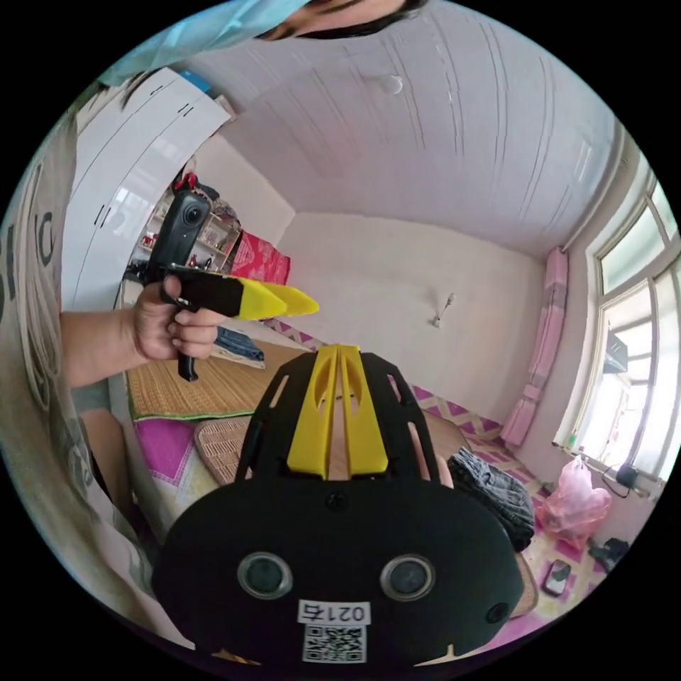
Work out how far the surface at column 506, row 253 is from the surface at column 308, row 220.
A) 382cm B) 667cm C) 218cm D) 1167cm
Answer: A
How much distance separates the camera from the surface at column 308, row 220?
A) 181cm B) 818cm C) 1738cm D) 385cm
Answer: D
Let me know the depth of the surface at column 302, row 220.
A) 684cm B) 393cm
Answer: B
which is nearer, the surface at column 346, row 295 or the surface at column 503, row 358
A) the surface at column 503, row 358 B) the surface at column 346, row 295
Answer: A
So how far away from us is the surface at column 382, row 297 in this picture?
A) 1727cm B) 964cm C) 300cm D) 538cm
Answer: C
How far off is the surface at column 354, row 286 from whoever took this picture?
A) 576cm B) 321cm
Answer: B
Guess how far the surface at column 506, row 253 is from the lens.
A) 230cm B) 64cm C) 121cm D) 438cm
Answer: A
What is the true 3D distance from the surface at column 302, row 220 to the surface at column 354, row 286?
A) 123cm B) 399cm C) 221cm
Answer: C
